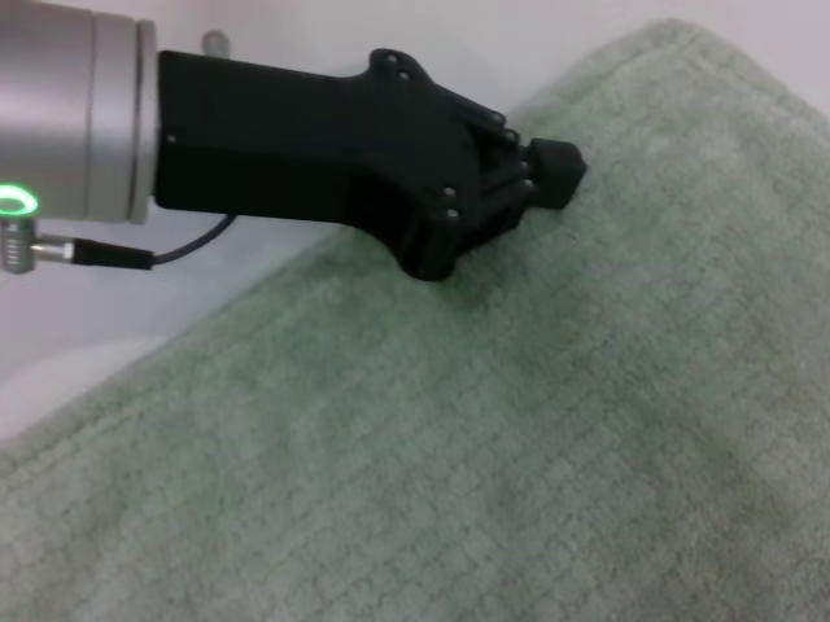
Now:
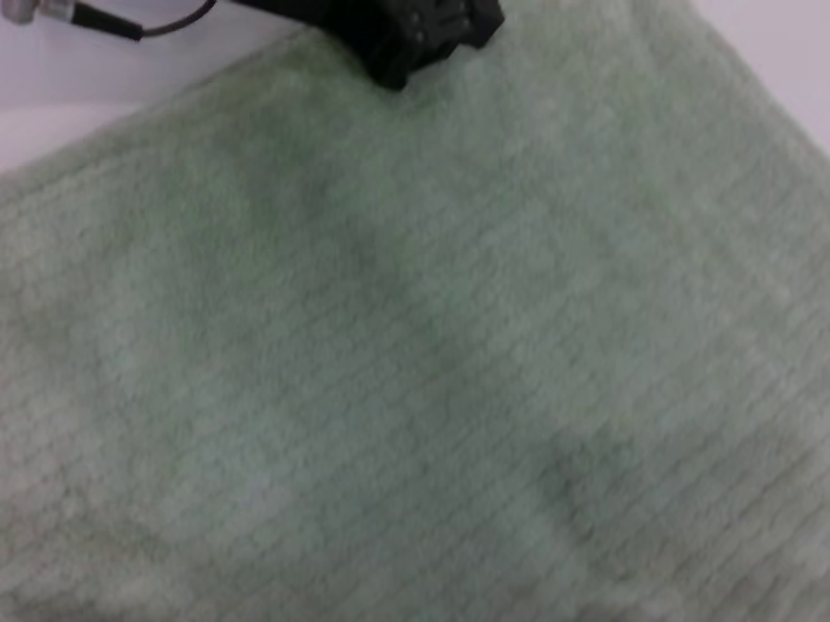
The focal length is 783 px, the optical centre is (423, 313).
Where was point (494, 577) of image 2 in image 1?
out of view
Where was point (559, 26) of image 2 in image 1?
[644, 178]
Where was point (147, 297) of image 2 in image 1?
[134, 583]
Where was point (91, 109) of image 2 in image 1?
[106, 354]
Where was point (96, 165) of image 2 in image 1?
[95, 422]
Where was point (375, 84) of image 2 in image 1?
[414, 279]
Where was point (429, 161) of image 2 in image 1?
[480, 371]
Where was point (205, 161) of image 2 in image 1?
[214, 402]
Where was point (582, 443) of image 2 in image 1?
out of view
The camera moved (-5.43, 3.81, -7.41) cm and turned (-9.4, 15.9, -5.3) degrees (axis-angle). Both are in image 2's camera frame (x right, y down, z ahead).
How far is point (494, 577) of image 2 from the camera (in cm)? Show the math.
Same point in image 1: out of view, so can't triangulate
Depth by eye ~ 27.4 cm
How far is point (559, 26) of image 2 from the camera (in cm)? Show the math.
Same point in image 1: (644, 178)
Lens distortion: small
With the camera's turn undone = (644, 178) rotated by (9.4, -15.9, 5.3) degrees = (443, 60)
Shift in x = 443 - 559 = -116 px
Pixels from centre = 443 - 423 = 20 px
Depth = (focal length * move right - pixels from centre * move ahead) / shift = (783 * (-5.43) - 20 * (-7.41)) / (-116) = (-4251.69 - (-148.2)) / (-116) = -4103.49 / (-116) = 35.4 cm
